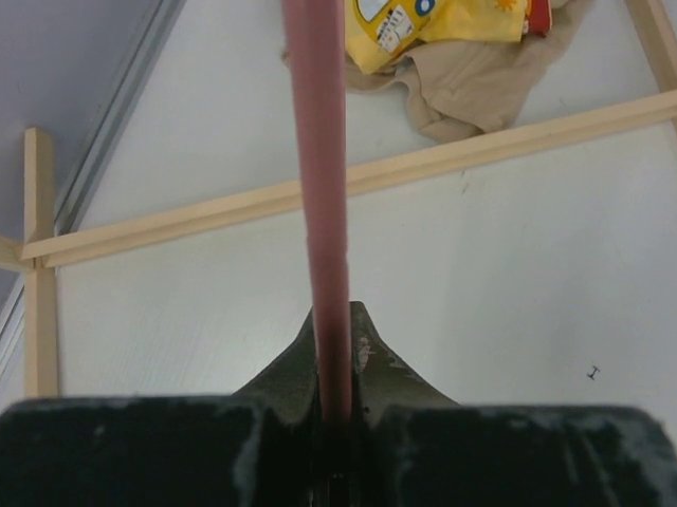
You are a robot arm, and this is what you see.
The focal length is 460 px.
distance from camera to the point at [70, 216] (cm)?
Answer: 44 centimetres
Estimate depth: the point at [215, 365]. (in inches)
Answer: 16 inches
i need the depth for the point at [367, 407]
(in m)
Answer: 0.07 metres
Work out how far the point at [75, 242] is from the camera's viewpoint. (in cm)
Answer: 39 centimetres
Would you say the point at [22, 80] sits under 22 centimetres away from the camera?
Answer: no
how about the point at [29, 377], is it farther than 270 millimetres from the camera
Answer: yes
